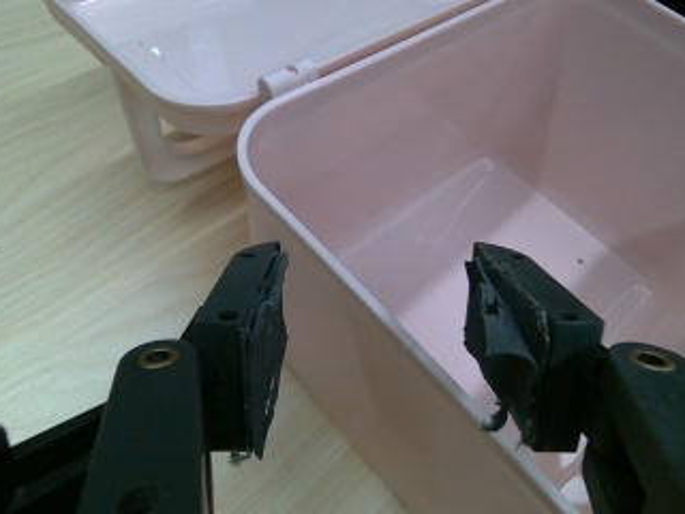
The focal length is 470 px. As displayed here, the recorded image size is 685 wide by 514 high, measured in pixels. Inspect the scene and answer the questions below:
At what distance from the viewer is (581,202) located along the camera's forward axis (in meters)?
0.297

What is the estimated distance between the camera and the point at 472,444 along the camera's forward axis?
117 millimetres

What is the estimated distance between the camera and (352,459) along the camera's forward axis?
0.704 ft

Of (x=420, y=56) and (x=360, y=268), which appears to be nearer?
(x=420, y=56)

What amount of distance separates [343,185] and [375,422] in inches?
4.38

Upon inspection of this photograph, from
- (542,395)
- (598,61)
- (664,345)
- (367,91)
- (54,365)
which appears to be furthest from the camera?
(664,345)

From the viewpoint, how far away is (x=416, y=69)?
20.3 cm

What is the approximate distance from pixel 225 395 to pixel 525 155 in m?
0.285

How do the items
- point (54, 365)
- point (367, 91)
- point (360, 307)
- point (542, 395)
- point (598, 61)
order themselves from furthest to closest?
point (598, 61), point (54, 365), point (367, 91), point (360, 307), point (542, 395)

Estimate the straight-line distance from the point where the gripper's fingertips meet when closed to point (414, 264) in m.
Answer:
0.164

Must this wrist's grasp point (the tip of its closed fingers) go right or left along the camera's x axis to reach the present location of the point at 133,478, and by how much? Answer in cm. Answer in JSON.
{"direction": "left", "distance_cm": 3.1}

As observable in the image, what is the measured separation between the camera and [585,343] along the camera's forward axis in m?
0.073

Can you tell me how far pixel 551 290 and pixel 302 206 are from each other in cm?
14.5

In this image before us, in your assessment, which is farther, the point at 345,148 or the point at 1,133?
the point at 1,133

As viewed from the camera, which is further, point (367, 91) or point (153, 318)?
point (153, 318)

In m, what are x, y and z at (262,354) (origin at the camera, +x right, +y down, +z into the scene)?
(-0.014, 0.017, 0.083)

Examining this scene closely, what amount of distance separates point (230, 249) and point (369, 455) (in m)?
0.133

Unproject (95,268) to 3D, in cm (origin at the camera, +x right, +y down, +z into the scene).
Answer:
(-13.2, 0.6, 24.6)

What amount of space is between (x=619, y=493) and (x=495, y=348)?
0.027 m

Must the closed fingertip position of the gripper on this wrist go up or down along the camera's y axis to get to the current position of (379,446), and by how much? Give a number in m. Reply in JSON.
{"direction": "down", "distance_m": 0.068}

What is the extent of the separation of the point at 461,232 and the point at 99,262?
21.0cm

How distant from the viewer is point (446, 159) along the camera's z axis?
0.294 m

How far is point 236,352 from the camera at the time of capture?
7.5 cm

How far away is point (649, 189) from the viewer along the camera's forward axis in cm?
26.0

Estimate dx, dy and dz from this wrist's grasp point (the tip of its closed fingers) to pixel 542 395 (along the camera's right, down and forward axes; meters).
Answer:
(0.024, 0.015, -0.037)

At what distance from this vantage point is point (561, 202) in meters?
0.307

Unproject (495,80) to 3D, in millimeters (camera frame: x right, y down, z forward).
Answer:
(86, -99, 261)
